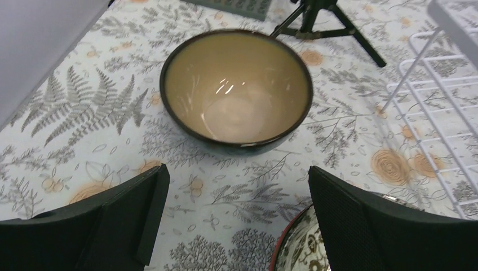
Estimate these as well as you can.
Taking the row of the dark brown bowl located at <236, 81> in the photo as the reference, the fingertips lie below it.
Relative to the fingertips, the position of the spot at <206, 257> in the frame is lower.
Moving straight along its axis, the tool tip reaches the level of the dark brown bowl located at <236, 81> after 11.7 cm.
